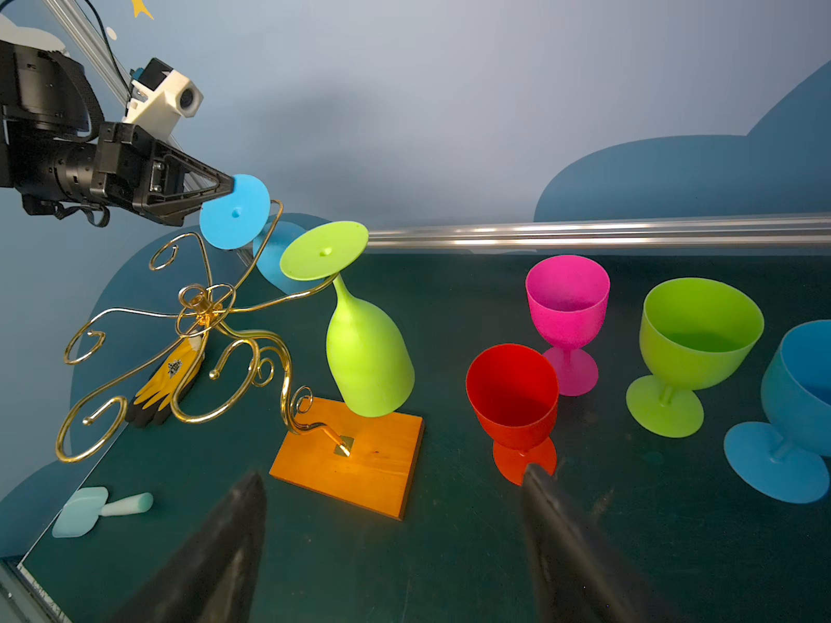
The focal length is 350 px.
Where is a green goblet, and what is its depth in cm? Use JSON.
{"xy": [702, 321], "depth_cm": 35.2}
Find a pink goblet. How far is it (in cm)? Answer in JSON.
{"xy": [567, 282], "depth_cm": 42.7}
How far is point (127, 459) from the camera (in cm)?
66.5
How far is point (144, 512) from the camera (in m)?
0.574
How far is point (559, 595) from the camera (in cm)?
7.5
